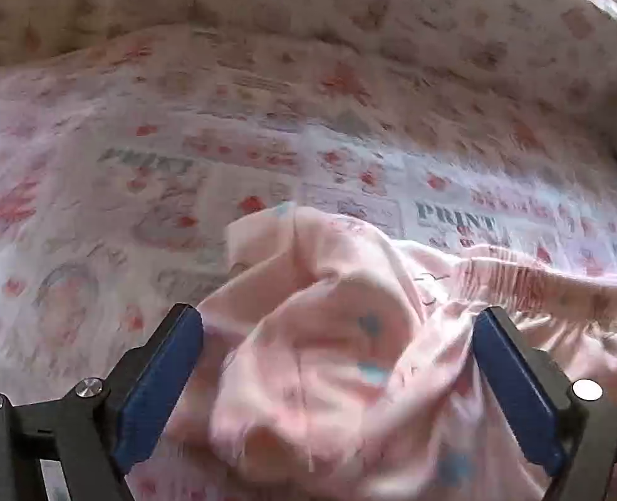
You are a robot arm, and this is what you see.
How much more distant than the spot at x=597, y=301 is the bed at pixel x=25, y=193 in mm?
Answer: 26 mm
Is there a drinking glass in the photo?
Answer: No, there is no drinking glass in view.
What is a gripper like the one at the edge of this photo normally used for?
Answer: Grasping and holding objects
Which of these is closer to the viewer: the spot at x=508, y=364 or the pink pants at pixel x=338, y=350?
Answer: The spot at x=508, y=364
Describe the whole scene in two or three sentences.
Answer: A crumpled piece of pink fabric with small bluish patches and a gathered edge lies on a pale cloth printed with red figures and lettering. Two dark gripper fingers with blue pads reach in from the left and right near the bottom. The patterned cloth fills the rest of the view.
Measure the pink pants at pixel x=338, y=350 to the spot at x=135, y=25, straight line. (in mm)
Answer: 339 mm
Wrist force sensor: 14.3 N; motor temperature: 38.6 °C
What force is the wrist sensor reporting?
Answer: 14.3 N
